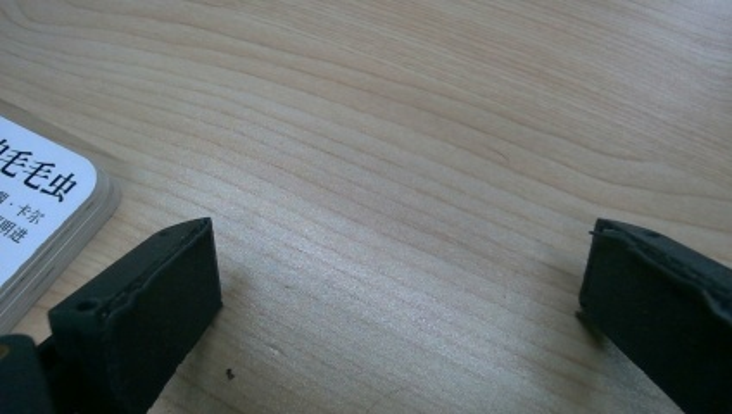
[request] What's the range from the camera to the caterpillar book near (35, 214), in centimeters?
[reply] 9.4 centimeters
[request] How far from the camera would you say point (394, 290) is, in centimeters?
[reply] 9.6 centimeters
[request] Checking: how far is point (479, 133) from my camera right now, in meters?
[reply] 0.118 meters
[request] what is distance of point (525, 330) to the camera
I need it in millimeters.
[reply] 92 millimeters
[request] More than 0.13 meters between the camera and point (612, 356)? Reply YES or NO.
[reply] NO
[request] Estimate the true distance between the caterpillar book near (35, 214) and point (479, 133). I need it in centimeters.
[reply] 12.4 centimeters
